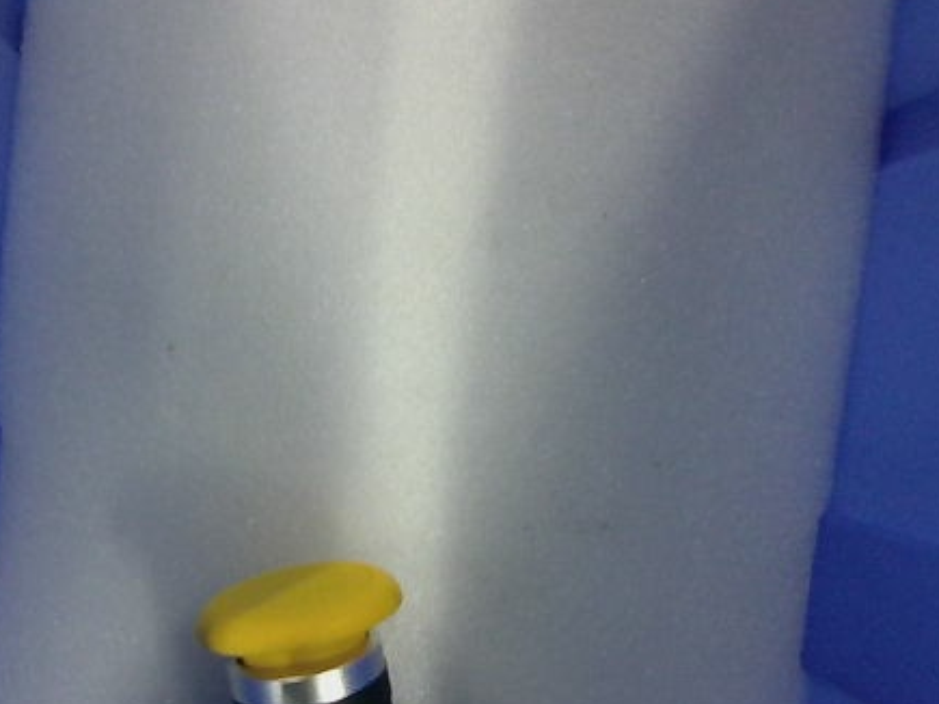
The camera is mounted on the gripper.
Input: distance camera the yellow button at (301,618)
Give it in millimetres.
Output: Close to 177 millimetres.
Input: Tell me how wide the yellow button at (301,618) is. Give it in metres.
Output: Looks like 0.037 metres.
